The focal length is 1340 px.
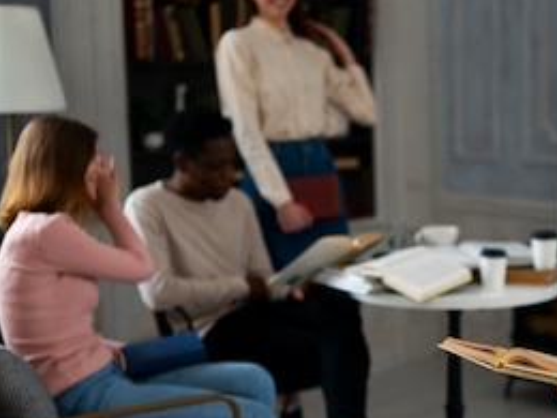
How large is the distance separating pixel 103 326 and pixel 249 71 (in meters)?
1.20

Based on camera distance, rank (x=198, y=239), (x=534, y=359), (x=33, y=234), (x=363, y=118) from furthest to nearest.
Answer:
(x=363, y=118) > (x=198, y=239) > (x=33, y=234) > (x=534, y=359)

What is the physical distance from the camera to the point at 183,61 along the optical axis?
5.19 m

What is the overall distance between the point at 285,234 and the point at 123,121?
35.7 inches

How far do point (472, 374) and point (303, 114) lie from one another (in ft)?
5.65

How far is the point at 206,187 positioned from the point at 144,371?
2.37ft

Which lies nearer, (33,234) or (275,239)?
(33,234)

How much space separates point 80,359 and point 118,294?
1882mm

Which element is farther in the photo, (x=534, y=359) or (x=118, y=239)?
(x=118, y=239)

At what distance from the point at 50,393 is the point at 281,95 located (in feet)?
5.52

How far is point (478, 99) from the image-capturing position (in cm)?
594

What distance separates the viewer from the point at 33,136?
326cm

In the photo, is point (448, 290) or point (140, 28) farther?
point (140, 28)

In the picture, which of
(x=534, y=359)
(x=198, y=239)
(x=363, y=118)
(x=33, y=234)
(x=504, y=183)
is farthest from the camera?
(x=504, y=183)

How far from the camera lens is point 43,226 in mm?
3154

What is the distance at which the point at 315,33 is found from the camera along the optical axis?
4875 millimetres

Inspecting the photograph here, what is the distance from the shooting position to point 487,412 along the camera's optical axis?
16.6 feet

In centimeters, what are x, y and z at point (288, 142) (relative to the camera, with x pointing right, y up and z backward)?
(3, 22, -460)

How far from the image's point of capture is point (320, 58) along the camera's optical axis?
4708 millimetres

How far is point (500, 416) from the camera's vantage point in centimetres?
499

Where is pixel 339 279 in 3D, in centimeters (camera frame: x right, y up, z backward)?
(17, -20, -379)

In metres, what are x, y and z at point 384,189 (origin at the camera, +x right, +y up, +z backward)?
(0.47, 0.09, -5.92)

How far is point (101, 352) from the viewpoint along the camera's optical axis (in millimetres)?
3286
